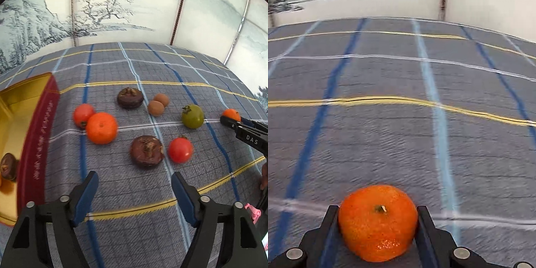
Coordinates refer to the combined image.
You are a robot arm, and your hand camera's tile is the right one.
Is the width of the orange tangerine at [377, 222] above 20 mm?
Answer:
Yep
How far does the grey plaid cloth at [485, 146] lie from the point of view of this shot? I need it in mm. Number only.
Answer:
165
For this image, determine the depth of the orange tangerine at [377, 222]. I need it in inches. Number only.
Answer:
3.6
